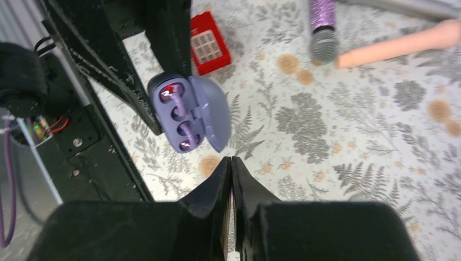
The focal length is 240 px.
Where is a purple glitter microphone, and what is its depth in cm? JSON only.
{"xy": [324, 50], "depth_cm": 40.1}
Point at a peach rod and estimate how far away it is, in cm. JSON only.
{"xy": [441, 37], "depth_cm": 40.7}
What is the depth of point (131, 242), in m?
0.030
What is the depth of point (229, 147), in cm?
42.0
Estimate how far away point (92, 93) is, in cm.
43.8
